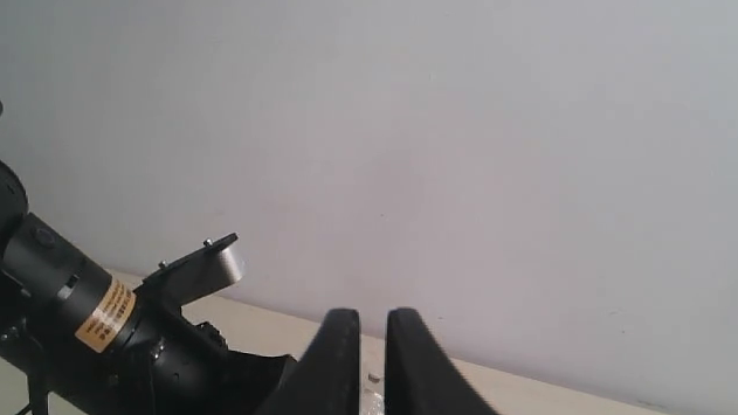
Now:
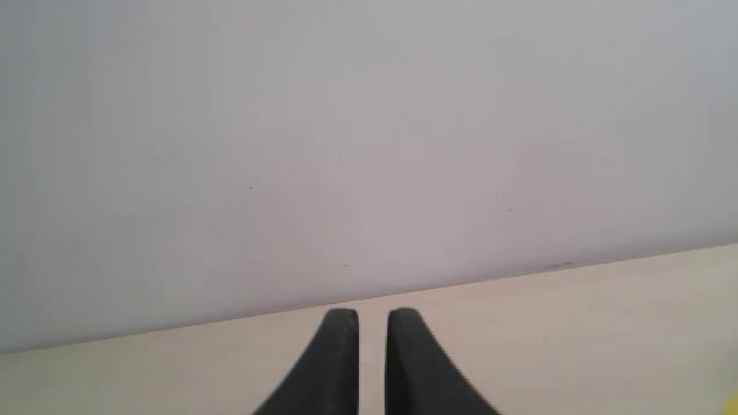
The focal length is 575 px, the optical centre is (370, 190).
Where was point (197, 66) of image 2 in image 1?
[377, 95]
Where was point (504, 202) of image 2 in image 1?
[619, 322]
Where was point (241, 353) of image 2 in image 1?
hidden
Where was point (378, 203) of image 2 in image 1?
[493, 275]
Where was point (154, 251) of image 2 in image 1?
[279, 239]
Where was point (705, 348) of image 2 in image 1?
out of view
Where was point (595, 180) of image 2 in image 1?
[723, 338]
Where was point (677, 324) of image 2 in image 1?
out of view
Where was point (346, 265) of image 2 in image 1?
[441, 319]
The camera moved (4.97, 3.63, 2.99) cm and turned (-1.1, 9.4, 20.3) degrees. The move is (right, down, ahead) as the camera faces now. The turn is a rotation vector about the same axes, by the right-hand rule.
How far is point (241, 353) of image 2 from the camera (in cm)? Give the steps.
Same point in image 1: hidden, so can't triangulate
Depth by eye ~ 64.2 cm
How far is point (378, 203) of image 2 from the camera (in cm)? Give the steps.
Same point in image 1: (493, 275)
Lens distortion: small
Without the rotation = (493, 275) rotated by (1.1, -9.4, -20.3) degrees = (418, 232)
Shift in x = 418 - 378 = 40 px
Pixels from centre = 418 - 370 = 48 px
Depth = (focal length * move right - pixels from centre * move ahead) / shift = (575 * 4.97 - 48 * 2.99) / 40 = (2857.75 - 143.52) / 40 = 2714.23 / 40 = 67.9 cm
